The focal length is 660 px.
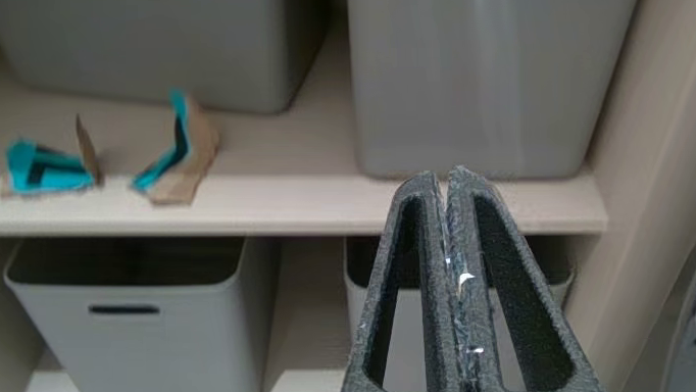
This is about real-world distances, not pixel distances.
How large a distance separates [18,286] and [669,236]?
2.149 ft

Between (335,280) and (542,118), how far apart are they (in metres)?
0.57

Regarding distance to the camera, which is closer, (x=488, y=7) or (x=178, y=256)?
(x=488, y=7)

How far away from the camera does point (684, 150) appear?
503mm

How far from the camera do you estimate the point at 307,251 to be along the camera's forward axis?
3.739 feet

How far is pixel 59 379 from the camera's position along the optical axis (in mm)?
972

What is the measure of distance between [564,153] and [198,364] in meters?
0.51

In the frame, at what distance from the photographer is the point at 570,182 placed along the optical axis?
66.7 cm

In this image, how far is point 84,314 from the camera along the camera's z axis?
0.75 m

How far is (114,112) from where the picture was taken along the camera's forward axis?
2.527ft

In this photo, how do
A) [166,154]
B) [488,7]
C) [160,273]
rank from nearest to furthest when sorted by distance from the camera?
[488,7]
[166,154]
[160,273]

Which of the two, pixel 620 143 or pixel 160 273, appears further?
pixel 160 273

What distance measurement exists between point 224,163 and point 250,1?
0.17 metres

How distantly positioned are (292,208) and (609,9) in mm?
337

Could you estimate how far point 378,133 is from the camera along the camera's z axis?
24.79 inches

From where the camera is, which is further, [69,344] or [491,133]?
[69,344]

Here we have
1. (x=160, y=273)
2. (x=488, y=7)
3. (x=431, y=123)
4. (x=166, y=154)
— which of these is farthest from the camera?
(x=160, y=273)

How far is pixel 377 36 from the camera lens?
0.56 metres

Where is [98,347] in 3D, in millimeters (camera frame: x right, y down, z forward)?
(-296, 180, 796)

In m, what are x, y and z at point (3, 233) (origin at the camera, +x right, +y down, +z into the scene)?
(-0.329, 0.036, 0.648)

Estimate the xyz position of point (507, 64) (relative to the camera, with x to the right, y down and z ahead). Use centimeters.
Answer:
(13.9, -11.4, 57.0)

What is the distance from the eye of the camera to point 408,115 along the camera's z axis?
0.61 m

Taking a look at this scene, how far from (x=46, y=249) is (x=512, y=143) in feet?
1.82
